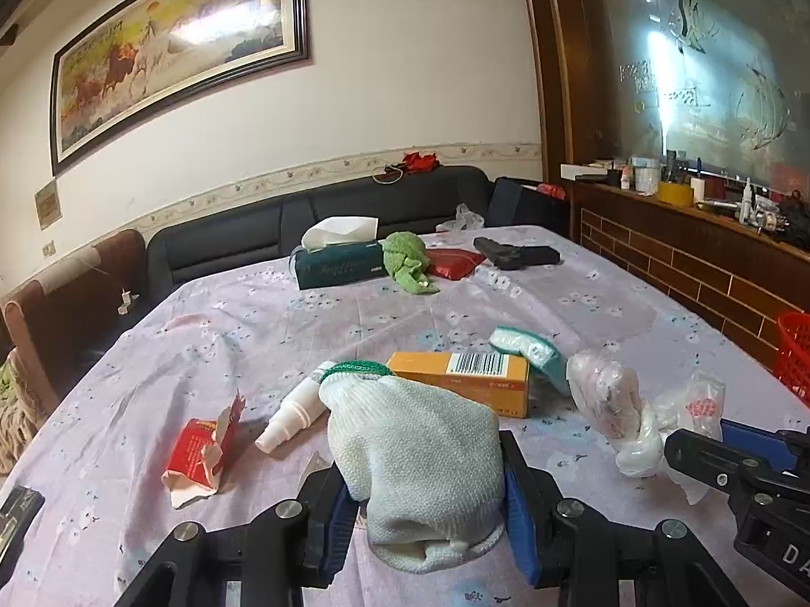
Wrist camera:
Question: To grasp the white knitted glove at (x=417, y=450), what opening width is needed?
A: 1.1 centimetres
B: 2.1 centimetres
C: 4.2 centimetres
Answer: C: 4.2 centimetres

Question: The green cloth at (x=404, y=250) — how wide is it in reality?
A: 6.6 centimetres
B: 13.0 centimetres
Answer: A: 6.6 centimetres

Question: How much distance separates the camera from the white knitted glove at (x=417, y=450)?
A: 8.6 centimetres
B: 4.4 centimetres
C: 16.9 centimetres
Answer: A: 8.6 centimetres

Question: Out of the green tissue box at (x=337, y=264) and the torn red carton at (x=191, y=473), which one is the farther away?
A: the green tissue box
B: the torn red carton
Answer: A: the green tissue box

